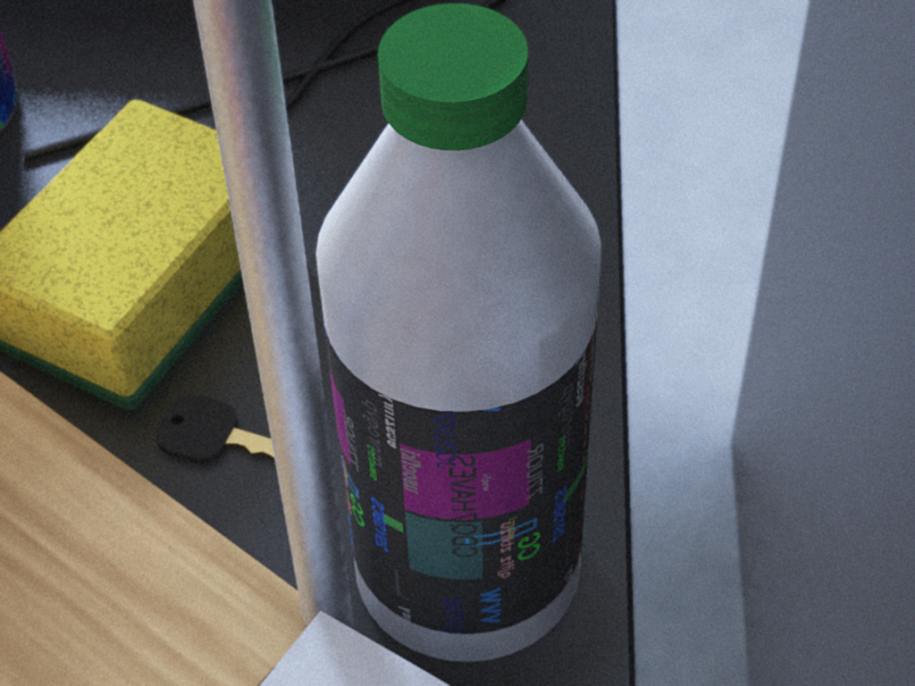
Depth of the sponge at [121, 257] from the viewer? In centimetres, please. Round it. 51
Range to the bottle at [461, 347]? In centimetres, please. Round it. 36
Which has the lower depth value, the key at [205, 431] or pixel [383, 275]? pixel [383, 275]
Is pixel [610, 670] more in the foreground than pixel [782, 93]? yes
